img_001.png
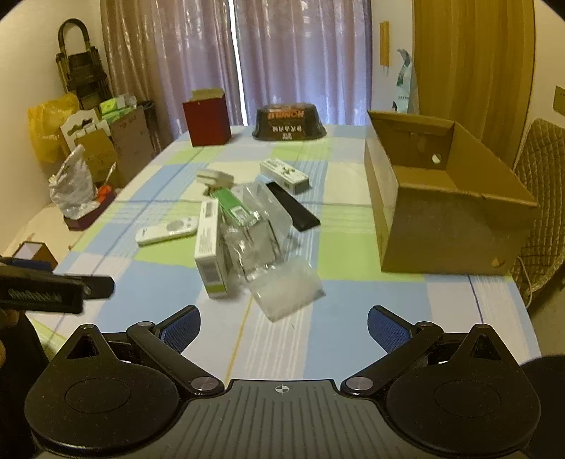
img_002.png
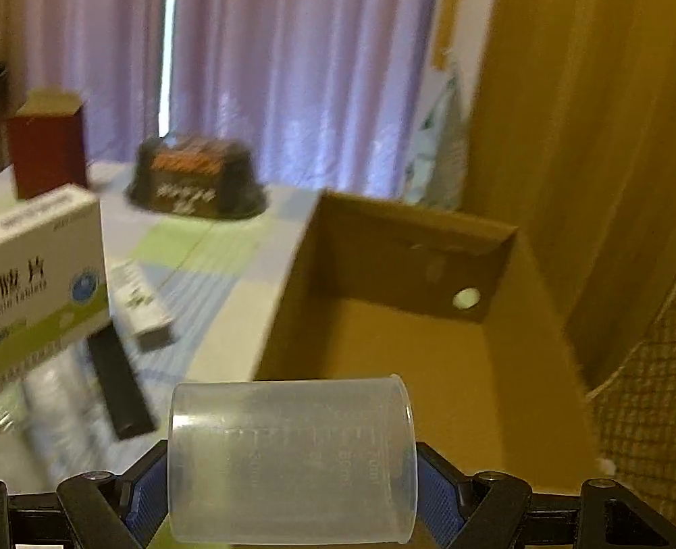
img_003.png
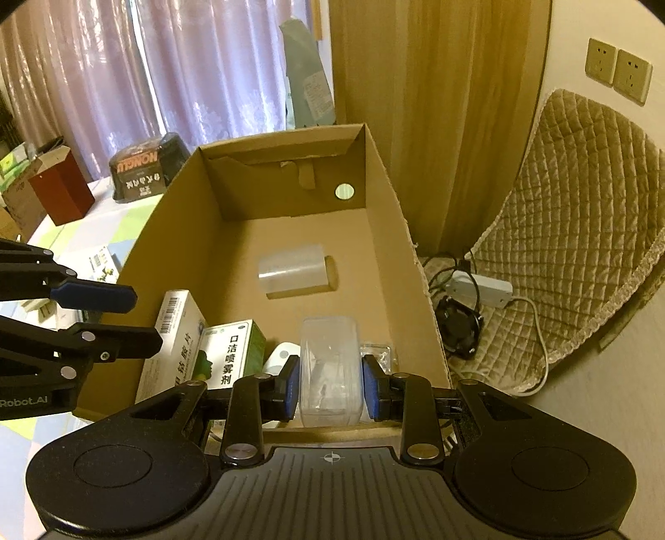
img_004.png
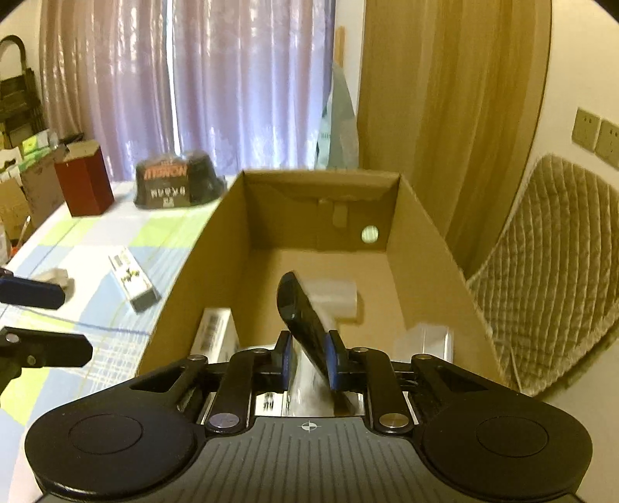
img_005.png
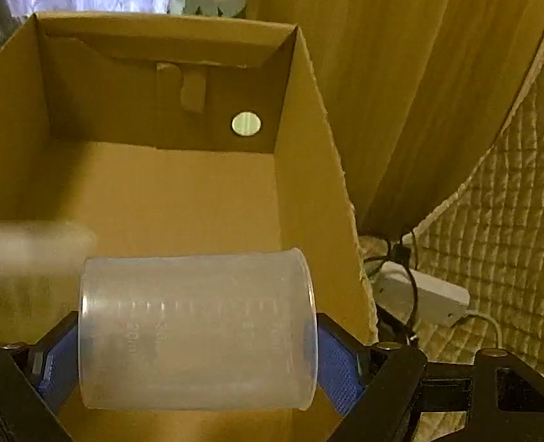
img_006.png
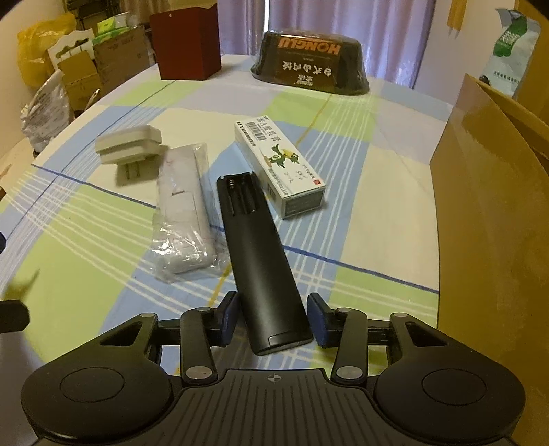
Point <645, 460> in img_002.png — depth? 68.3 cm
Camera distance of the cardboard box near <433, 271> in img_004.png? 24.9 cm
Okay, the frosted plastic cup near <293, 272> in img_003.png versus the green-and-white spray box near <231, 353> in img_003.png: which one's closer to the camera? the green-and-white spray box
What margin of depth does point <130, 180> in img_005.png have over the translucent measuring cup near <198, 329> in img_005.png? 25.9 cm
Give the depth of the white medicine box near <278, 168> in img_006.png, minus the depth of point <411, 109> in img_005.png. -56.7 cm
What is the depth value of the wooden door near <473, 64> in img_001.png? 52.0 cm
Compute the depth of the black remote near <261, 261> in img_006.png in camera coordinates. 17.5 cm
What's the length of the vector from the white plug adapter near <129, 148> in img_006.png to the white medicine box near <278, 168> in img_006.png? 14.4 cm
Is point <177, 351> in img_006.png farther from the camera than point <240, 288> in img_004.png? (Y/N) N
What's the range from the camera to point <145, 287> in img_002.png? 49.7 cm
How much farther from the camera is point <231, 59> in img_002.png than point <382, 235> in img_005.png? 51.7 cm
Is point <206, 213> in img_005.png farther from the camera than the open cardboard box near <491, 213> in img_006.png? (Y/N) Y
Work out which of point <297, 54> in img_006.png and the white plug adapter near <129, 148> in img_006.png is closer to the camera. the white plug adapter near <129, 148> in img_006.png
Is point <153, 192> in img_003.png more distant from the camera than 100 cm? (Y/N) N
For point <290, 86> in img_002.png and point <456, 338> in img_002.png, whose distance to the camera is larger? point <290, 86> in img_002.png
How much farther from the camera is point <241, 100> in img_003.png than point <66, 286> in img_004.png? 88.8 cm
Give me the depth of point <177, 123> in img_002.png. 161.3 cm
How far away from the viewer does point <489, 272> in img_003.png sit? 73.5 cm
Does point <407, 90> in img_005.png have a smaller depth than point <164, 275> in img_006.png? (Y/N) N
